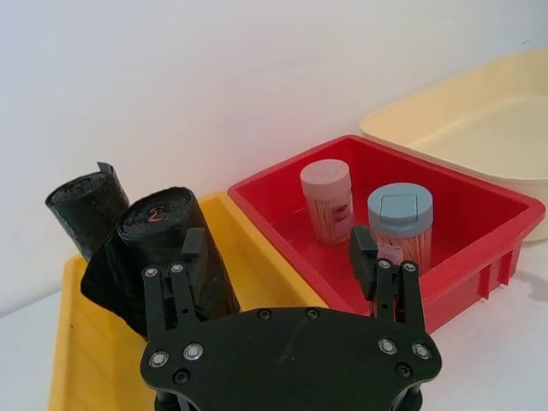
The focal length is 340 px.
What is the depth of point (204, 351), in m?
0.104
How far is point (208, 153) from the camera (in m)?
0.430
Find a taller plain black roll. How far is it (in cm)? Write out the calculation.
Pixel: (84, 203)
Opposite edges: (64, 230), (122, 189)
Apparent size = √((122 − 64)² + (230 − 189)²) = 71 px
Real size ≈ 4.7 cm
Distance from the camera = focal length × real size ÷ apparent size = 340 × 4.7 ÷ 71 = 22.5 cm
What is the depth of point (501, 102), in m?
0.540
